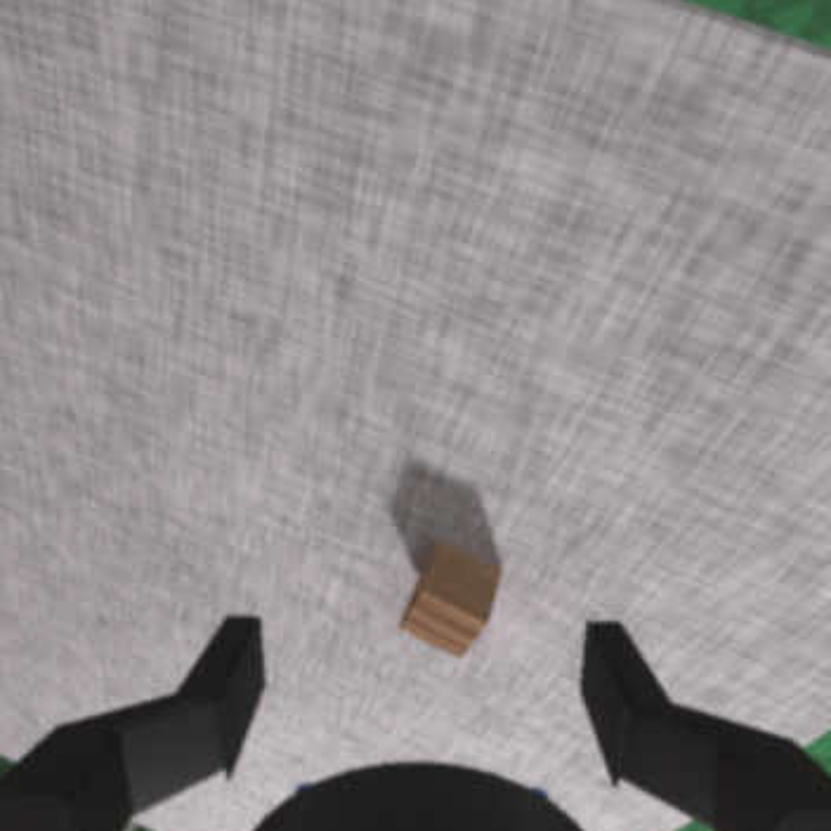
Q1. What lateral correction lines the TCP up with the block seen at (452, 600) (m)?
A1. It's 0.012 m to the right.

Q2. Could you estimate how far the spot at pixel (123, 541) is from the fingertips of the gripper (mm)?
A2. About 281 mm straight-line.

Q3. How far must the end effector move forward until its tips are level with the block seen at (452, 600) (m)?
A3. I'd say 0.096 m.

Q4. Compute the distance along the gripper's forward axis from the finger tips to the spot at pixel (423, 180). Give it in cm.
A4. 8.0 cm along the approach axis.

